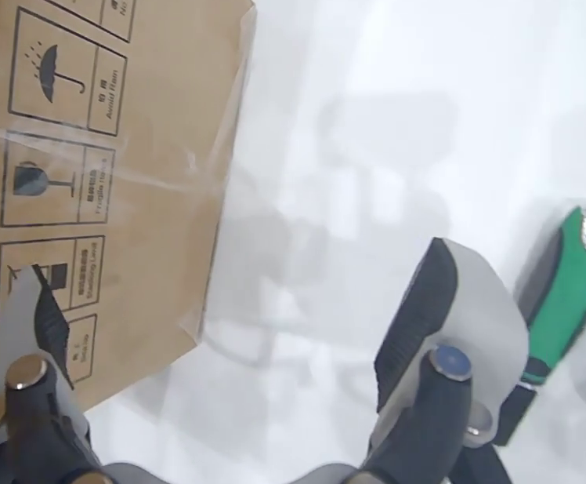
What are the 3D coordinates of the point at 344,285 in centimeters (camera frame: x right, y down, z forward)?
(2.8, 3.1, 24.0)

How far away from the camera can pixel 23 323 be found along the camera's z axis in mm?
87

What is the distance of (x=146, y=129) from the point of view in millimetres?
174

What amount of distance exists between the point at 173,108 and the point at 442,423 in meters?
0.177

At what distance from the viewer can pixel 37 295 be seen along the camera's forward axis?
0.306ft

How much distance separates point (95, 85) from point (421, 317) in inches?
5.59

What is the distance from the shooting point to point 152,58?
0.166 m

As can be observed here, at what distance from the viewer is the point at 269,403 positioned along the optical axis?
26.6 centimetres

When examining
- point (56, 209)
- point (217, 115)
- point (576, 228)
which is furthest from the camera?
point (217, 115)

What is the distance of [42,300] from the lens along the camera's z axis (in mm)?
94

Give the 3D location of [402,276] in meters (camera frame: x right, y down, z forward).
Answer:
(0.060, 0.023, 0.227)

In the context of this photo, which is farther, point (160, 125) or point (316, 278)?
point (316, 278)

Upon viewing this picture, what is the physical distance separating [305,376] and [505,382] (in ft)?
0.606

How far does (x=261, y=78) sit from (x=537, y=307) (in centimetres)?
19.8

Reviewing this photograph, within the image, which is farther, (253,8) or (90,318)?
(253,8)

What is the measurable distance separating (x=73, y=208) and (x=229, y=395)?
18.9cm

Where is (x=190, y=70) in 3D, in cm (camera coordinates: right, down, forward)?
(-5.6, -8.8, 19.3)

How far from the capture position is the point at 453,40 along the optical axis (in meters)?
0.203

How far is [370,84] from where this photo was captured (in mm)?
221

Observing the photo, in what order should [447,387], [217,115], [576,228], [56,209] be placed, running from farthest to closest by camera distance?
[217,115] → [576,228] → [56,209] → [447,387]

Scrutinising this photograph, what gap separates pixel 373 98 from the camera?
0.221 metres

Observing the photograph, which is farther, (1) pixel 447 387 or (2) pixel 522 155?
(2) pixel 522 155

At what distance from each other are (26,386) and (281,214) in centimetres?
18.9
